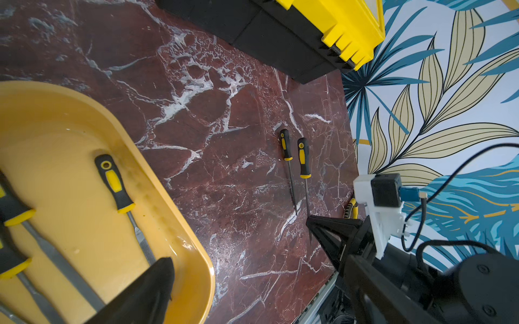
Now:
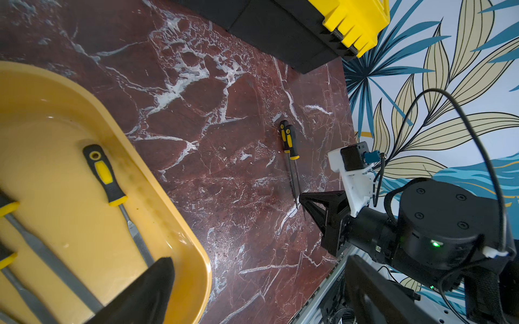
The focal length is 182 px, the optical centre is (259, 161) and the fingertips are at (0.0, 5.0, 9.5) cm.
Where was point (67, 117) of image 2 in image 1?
[80, 128]
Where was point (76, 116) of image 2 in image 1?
[89, 127]
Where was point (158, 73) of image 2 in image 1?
[165, 85]
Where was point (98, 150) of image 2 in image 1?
[108, 160]
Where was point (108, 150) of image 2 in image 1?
[118, 160]
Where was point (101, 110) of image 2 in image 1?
[113, 122]
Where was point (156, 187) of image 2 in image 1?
[163, 194]
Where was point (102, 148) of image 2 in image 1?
[113, 158]
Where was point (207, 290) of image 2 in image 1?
[210, 295]
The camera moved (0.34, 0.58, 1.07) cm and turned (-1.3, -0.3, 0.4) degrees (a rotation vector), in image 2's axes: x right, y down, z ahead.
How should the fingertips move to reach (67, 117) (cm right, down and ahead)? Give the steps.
In image 1: (80, 128)
Lens distortion: small
With the camera's turn undone = (80, 128) rotated by (1.3, 0.3, -0.4) degrees = (81, 125)
Shift in x = 81 - 67 = 14 px
Pixels from centre = 81 - 259 = -178 px
Depth = (focal length · move right - pixels from centre · move ahead) / shift = (182 · 0.34 - (-178) · 1.07) / 14 = (61.88 - (-190.46)) / 14 = 252.34 / 14 = 18.0 cm
Right of the camera ≈ -19.1 cm
Down from the camera ≈ -4.1 cm
From the fingertips = (right, down, depth) - fingertips = (-19.1, -4.1, 18.0) - (0.0, 5.0, 9.5) = (-19.1, -9.1, 8.5) cm
Between the fingers? no
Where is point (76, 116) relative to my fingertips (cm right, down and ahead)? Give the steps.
In image 1: (89, 127)
Lens distortion: small
With the camera's turn undone = (89, 127) rotated by (1.3, 0.3, -0.4) degrees = (90, 124)
Shift in x = 90 - 76 = 14 px
Pixels from centre = 90 - 259 = -169 px
Depth = (focal length · move right - pixels from centre · move ahead) / shift = (182 · 0.34 - (-169) · 1.07) / 14 = (61.88 - (-180.83)) / 14 = 242.71 / 14 = 17.3 cm
Right of the camera ≈ -17.5 cm
Down from the camera ≈ -4.1 cm
From the fingertips = (right, down, depth) - fingertips = (-17.5, -4.1, 17.3) - (0.0, 5.0, 9.5) = (-17.5, -9.1, 7.8) cm
Between the fingers? no
